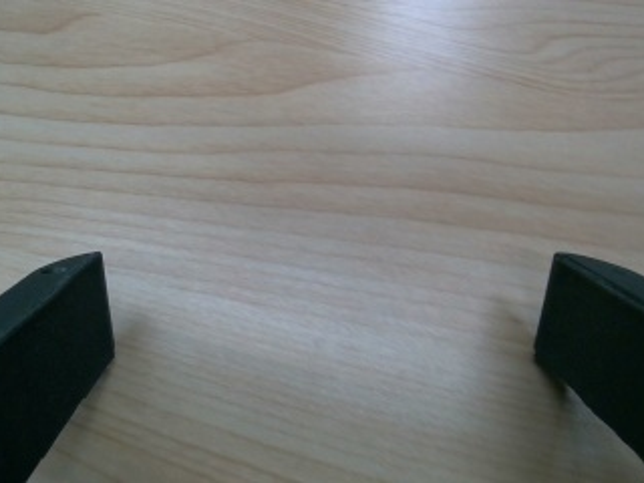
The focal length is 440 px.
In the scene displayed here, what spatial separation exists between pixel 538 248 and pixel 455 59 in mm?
68

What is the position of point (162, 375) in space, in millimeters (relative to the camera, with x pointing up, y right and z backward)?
(-29, -35, -93)

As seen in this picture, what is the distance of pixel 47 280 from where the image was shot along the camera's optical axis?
6.8cm

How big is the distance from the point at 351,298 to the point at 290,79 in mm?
72

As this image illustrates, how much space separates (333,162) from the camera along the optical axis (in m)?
0.122

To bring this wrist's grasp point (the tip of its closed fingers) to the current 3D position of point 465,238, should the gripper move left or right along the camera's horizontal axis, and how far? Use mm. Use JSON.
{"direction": "right", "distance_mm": 37}

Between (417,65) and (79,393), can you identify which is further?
(417,65)

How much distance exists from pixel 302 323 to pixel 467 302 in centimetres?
4.0

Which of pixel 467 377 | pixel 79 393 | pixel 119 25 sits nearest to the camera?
pixel 79 393

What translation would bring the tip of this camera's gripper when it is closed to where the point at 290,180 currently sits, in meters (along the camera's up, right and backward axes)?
(0.025, -0.008, -0.006)

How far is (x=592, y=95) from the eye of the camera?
14.1 centimetres

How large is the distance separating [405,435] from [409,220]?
0.052 meters

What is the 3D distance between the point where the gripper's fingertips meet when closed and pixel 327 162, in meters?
0.032

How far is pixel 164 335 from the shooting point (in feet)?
0.318

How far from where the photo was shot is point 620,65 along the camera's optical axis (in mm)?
148

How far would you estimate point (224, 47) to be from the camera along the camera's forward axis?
0.456 feet

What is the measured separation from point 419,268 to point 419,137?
0.135 ft

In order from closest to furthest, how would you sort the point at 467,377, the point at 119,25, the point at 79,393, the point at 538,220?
the point at 79,393 < the point at 467,377 < the point at 538,220 < the point at 119,25

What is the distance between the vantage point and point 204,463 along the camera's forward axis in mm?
86

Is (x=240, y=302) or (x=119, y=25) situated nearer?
(x=240, y=302)

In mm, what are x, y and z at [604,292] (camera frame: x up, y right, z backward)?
(-8, 46, -75)

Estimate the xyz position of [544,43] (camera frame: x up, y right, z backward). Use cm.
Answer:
(6.5, 7.3, -15.0)

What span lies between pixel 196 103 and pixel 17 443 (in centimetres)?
9.9

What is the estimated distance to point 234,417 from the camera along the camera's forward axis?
0.297ft

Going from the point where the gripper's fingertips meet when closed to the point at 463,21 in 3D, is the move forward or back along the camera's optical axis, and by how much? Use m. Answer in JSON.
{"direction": "forward", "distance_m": 0.039}

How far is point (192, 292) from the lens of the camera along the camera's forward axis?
0.335 ft

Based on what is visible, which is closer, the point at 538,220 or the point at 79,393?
the point at 79,393
